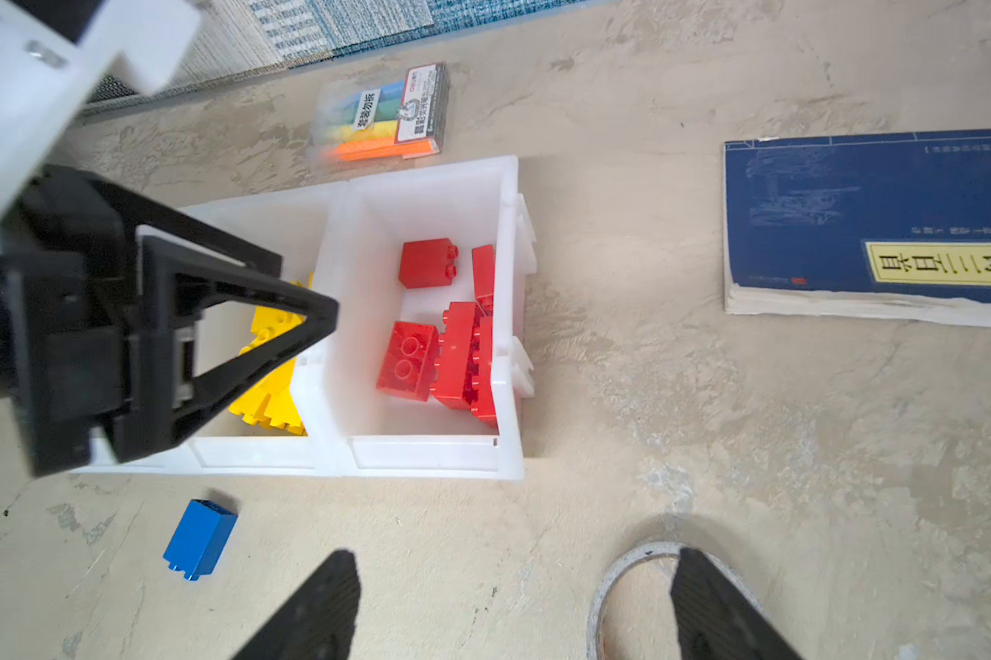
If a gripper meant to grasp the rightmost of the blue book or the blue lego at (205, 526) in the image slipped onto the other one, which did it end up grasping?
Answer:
the blue lego
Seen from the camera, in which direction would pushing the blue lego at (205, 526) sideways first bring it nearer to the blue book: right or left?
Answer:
right
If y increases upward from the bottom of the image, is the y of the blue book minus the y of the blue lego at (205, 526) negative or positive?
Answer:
positive
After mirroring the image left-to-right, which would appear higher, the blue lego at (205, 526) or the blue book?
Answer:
the blue book
